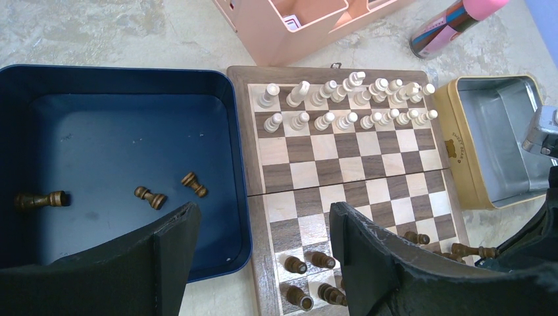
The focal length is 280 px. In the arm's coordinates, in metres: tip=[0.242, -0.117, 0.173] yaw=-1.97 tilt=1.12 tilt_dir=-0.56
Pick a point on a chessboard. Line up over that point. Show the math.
Chessboard: at (376, 168)
Spot straight below the gripper: (227, 223)
Offset right in the image ≈ 0.171 m
Offset up in the image ≈ 0.067 m
Image right, in the arm's axes = (cos(yaw), sin(yaw)) = (cos(-1.97), sin(-1.97)) = (-0.389, -0.921)
Image up, in the arm's axes = (-sin(yaw), cos(yaw)) = (0.921, -0.389)
Move = offset right · image right + offset up · image up = 0.171 · (-0.389, -0.921) + 0.067 · (0.921, -0.389) = (-0.005, -0.184) m
Goal = tip + move = (0.242, -0.117) + (-0.005, -0.184) = (0.237, -0.301) m
Distance to move = √((-0.005)² + (-0.184)²) = 0.184 m
Already lined up (within 0.02 m)? 0.184 ≥ 0.02, so no
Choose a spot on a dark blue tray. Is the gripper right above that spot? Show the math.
Dark blue tray: at (109, 130)
Spot straight below the gripper: (227, 223)
Offset right in the image ≈ -0.120 m
Offset up in the image ≈ 0.086 m
Image right, in the arm's axes = (cos(yaw), sin(yaw)) = (cos(-1.97), sin(-1.97)) = (-0.389, -0.921)
Image up, in the arm's axes = (-sin(yaw), cos(yaw)) = (0.921, -0.389)
Move = offset right · image right + offset up · image up = -0.120 · (-0.389, -0.921) + 0.086 · (0.921, -0.389) = (0.126, 0.077) m
Goal = tip + move = (0.242, -0.117) + (0.126, 0.077) = (0.368, -0.040) m
Distance to move = √(0.126² + 0.077²) = 0.148 m
Lined up (within 0.02 m)? 0.148 ≥ 0.02, so no
